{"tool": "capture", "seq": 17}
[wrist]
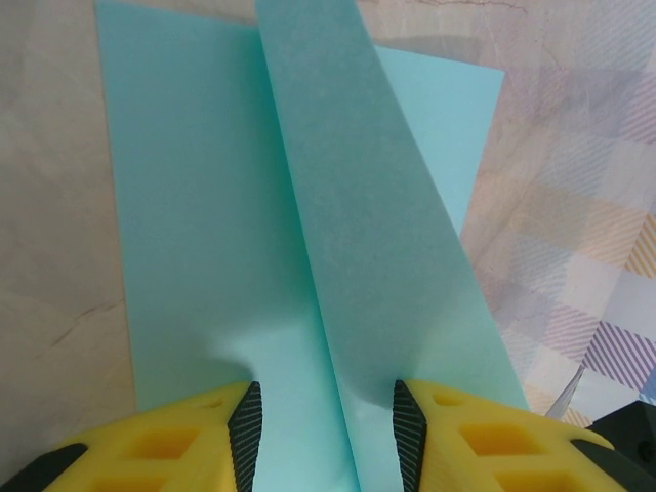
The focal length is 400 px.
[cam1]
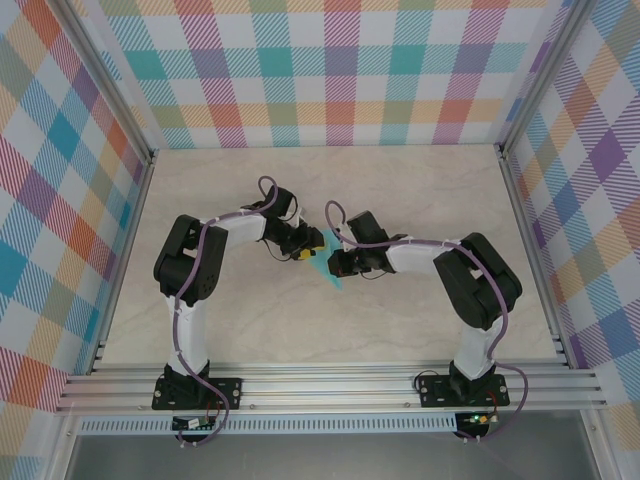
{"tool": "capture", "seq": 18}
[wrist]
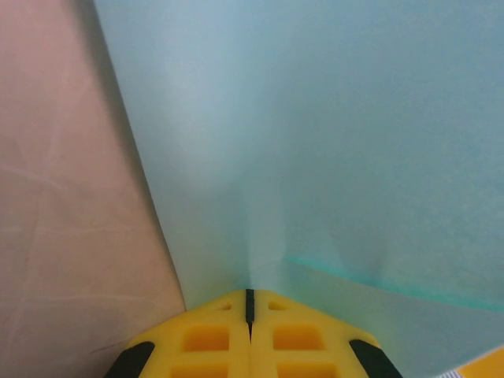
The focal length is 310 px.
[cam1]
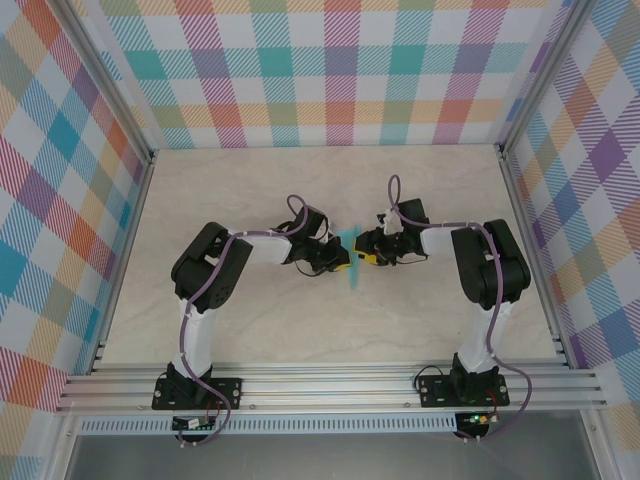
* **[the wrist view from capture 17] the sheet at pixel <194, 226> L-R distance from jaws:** Left by 2.2 cm
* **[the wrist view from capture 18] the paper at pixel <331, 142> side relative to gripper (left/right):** Right
